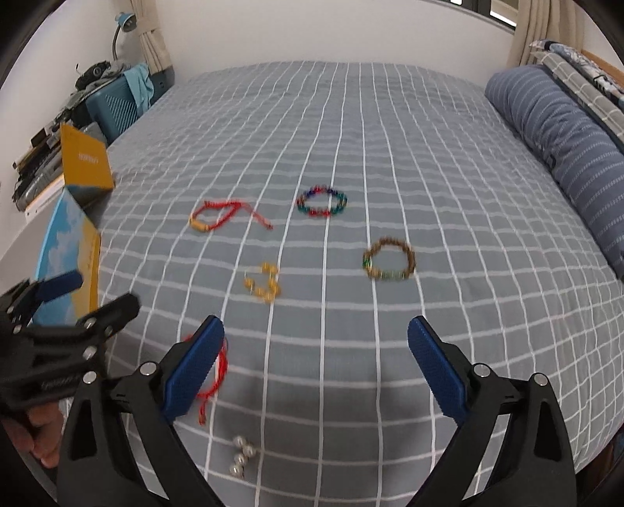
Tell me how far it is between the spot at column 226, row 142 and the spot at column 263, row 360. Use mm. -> Roughly 464 mm in a straight line.
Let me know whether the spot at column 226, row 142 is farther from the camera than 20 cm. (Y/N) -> Y
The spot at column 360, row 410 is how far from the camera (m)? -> The spot at column 360, row 410 sits about 0.170 m away.
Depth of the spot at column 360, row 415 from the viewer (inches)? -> Maybe 6.6 in.
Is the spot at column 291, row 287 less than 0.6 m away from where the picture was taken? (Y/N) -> Y
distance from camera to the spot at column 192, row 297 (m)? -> About 0.234 m.
